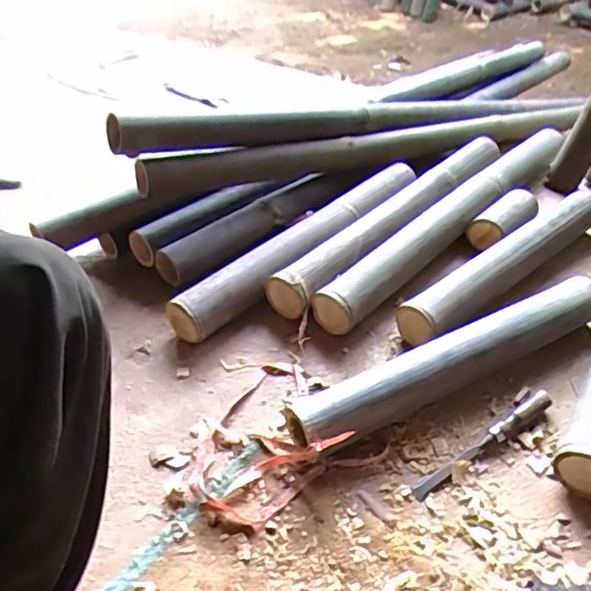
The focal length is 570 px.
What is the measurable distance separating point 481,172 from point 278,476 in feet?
2.577

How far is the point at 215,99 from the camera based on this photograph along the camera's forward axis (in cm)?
160.6

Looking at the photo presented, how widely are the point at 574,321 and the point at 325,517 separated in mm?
484

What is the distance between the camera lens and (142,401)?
786 millimetres

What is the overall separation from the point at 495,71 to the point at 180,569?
1.481 m

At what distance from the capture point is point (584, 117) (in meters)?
1.156

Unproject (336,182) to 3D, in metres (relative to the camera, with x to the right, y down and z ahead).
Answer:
(0.080, -0.222, 1.113)

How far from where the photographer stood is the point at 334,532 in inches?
25.26

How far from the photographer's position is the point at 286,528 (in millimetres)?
644

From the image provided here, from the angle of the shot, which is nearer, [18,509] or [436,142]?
[18,509]

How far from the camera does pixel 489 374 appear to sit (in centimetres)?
79.1

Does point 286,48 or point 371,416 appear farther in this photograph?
point 286,48

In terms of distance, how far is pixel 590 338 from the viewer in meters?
0.899

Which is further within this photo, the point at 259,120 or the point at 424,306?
the point at 259,120

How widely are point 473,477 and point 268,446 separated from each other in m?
0.259

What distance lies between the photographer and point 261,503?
67.0 cm

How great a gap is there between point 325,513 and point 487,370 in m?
0.307

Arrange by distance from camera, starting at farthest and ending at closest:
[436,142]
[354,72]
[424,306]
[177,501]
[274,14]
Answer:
[274,14] → [354,72] → [436,142] → [424,306] → [177,501]

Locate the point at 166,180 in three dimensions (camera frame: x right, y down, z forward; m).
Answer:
(-0.220, -0.196, 0.962)

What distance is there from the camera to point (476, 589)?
59.8 cm

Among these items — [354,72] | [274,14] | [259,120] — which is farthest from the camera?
[274,14]

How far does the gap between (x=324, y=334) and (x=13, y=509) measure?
1.904ft

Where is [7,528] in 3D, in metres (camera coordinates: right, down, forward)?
(-0.177, 0.143, 0.348)
